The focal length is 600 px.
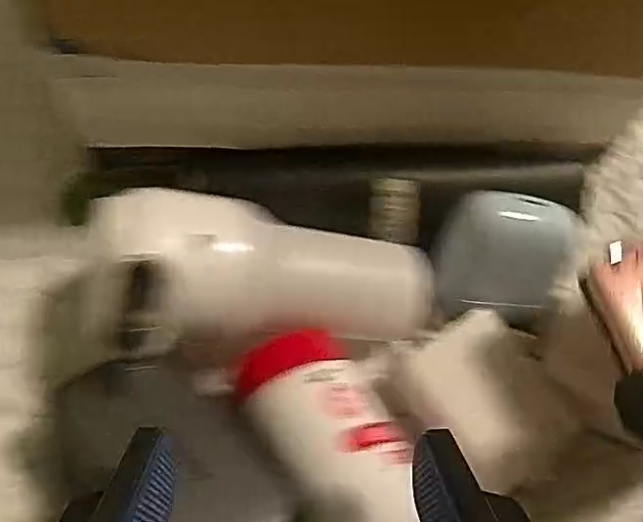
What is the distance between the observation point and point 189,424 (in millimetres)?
146

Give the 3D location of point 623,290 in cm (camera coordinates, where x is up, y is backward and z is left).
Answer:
(-0.8, -15.5, -8.6)

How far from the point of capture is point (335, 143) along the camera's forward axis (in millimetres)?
198

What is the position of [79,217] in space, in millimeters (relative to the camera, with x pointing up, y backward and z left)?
(17, -207, 88)

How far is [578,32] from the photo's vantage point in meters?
0.162

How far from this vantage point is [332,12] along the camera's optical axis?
148 mm

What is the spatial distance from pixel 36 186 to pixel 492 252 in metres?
0.168

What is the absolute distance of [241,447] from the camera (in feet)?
0.479

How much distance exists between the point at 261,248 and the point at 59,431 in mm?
73

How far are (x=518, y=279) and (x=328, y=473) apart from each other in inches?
3.79

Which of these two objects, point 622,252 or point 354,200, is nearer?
point 622,252

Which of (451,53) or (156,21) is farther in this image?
(451,53)

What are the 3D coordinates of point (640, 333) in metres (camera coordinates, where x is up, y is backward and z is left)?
(-0.019, -0.148, -0.088)

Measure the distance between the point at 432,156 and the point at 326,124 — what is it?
4.1 cm

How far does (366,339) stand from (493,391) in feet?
0.142

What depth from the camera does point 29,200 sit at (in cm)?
20.7

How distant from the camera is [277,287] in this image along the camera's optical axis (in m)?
0.163

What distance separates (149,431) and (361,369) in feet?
0.299

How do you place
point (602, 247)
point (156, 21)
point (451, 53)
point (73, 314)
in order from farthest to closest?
point (602, 247)
point (73, 314)
point (451, 53)
point (156, 21)

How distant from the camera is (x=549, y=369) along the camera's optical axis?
181mm

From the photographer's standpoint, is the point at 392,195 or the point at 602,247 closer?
the point at 392,195

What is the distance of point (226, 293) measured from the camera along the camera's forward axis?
0.155 metres

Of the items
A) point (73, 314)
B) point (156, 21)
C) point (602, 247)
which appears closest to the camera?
point (156, 21)
